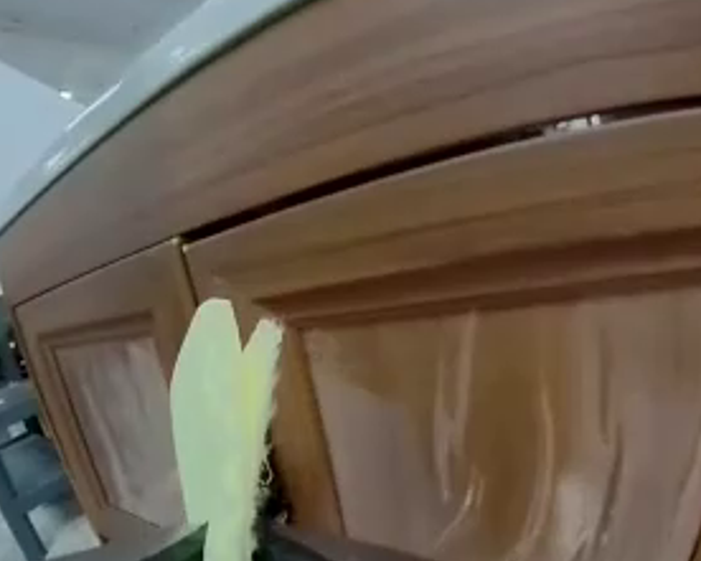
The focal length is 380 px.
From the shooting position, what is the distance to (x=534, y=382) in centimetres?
14.0

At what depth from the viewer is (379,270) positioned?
149mm

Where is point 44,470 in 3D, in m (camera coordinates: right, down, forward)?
(-0.926, 0.588, 0.842)

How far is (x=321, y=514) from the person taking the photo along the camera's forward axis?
18.2 cm

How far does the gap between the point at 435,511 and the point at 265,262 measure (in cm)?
13.9

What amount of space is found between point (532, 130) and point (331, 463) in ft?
0.535

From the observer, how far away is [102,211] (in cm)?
20.4

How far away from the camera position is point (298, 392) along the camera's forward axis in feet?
0.575

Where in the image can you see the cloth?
(219, 491)

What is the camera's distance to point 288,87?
14.7 centimetres

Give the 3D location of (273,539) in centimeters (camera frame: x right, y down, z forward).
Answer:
(-1.5, 6.0, 7.6)

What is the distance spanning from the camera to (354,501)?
17.9 centimetres

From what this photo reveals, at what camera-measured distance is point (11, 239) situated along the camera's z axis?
26.4cm

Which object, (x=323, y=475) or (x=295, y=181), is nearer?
(x=295, y=181)

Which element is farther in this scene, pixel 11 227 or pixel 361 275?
pixel 11 227

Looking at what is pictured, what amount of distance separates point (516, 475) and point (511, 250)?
9.1 centimetres

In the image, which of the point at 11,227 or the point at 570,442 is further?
the point at 11,227

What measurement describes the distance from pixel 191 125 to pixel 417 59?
0.104 metres
